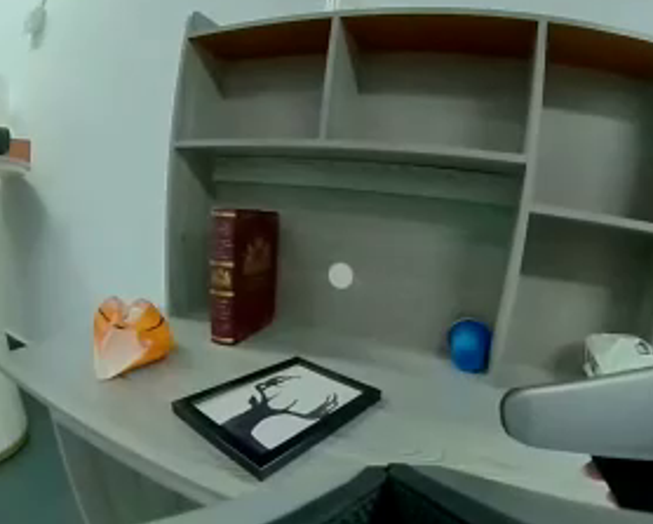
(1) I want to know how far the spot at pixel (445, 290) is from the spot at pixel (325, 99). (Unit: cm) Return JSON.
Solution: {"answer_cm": 37.3}
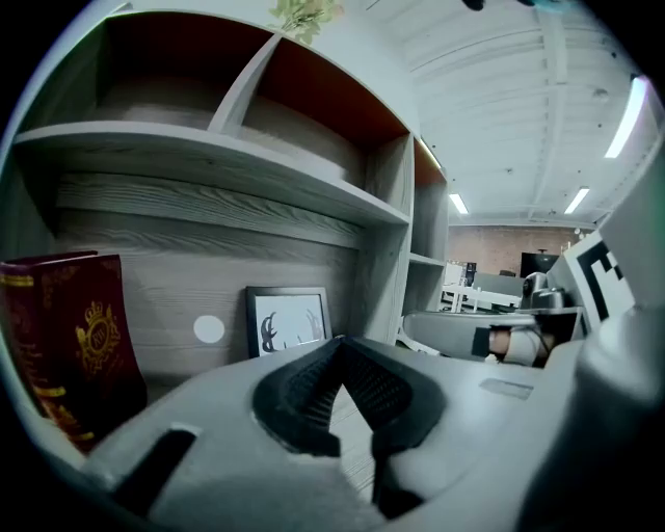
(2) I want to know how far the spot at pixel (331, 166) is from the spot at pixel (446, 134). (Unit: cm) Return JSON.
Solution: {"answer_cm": 254.3}
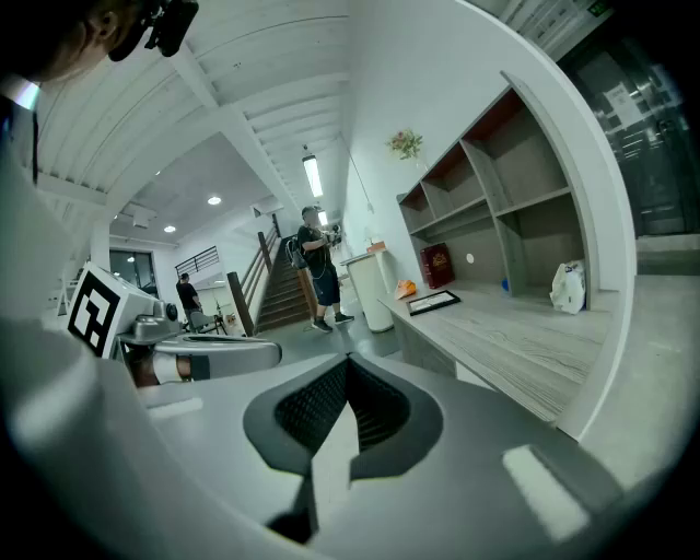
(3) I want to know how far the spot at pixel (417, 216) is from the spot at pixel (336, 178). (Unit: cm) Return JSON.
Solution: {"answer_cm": 264.0}
